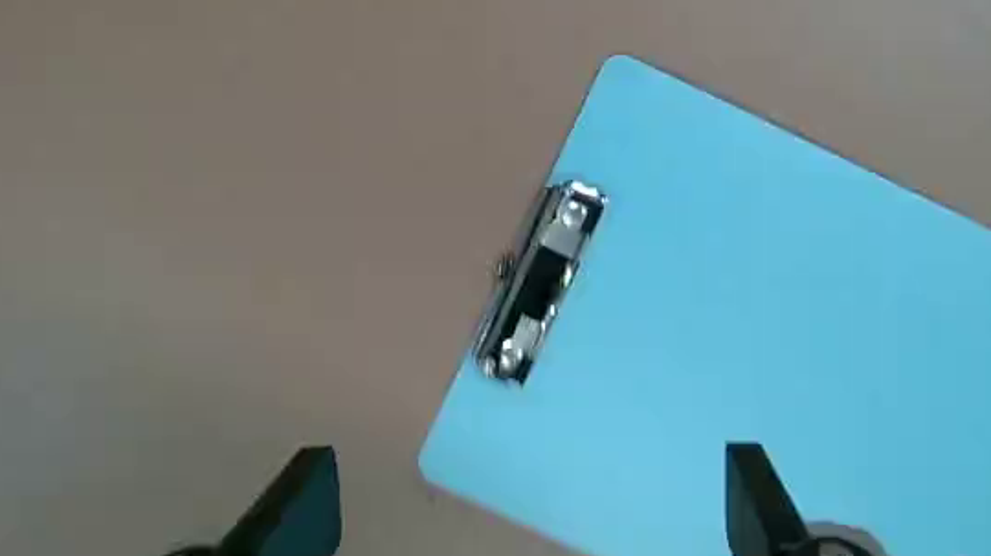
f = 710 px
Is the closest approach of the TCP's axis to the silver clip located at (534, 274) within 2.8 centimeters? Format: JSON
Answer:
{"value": true}
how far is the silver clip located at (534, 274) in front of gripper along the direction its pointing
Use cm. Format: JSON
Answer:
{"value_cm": 17}
